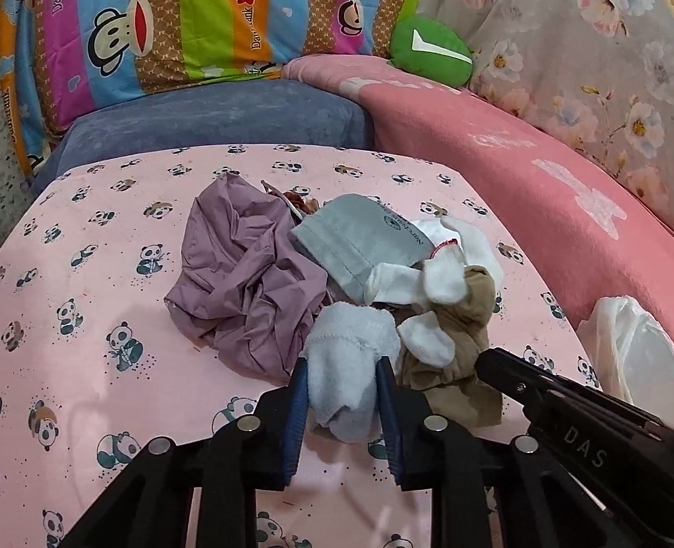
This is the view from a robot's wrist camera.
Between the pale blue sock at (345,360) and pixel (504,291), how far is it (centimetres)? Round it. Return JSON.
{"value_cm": 21}

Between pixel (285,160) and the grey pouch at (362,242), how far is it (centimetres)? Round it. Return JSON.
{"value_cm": 23}

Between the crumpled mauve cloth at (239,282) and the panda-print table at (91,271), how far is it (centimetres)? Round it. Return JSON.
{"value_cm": 17}

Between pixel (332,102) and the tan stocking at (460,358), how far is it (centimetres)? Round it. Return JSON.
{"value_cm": 69}

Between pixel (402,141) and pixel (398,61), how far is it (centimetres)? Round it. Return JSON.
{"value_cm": 67}

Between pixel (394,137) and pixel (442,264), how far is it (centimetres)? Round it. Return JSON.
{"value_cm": 54}

